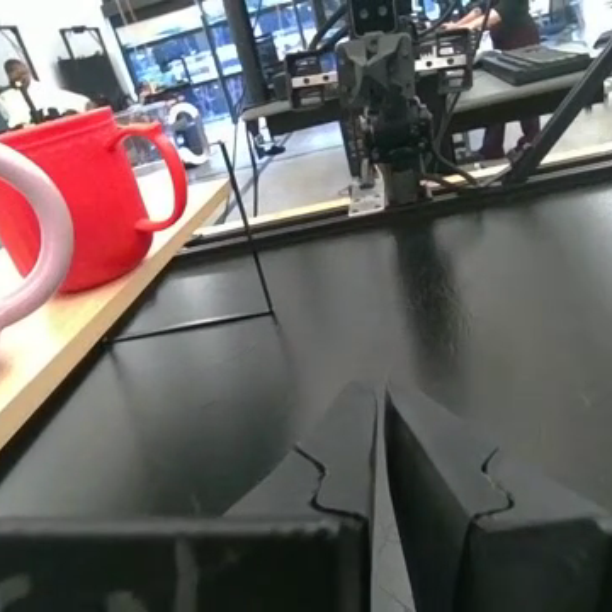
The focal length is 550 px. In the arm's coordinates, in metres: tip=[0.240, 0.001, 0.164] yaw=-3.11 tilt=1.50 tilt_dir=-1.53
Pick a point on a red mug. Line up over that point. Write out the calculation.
Red mug: pixel (73, 147)
Where the gripper would land: below the image
Gap right in the image ≈ -0.135 m
Gap up in the image ≈ 0.205 m
Image right, in the arm's axes = (cos(yaw), sin(yaw)) = (cos(-3.11), sin(-3.11)) = (-1.000, -0.032)
Image up, in the arm's axes = (-sin(yaw), cos(yaw)) = (0.032, -1.000)
Move = gap right · image right + gap up · image up = -0.135 · (-1.000, -0.032) + 0.205 · (0.032, -1.000) = (0.142, -0.201) m
Target = tip + move = (0.240, 0.001) + (0.142, -0.201) = (0.382, -0.200) m
Distance to move = √(0.142² + (-0.201)²) = 0.246 m
Lined up already (within 0.02 m)? 0.246 ≥ 0.02, so no
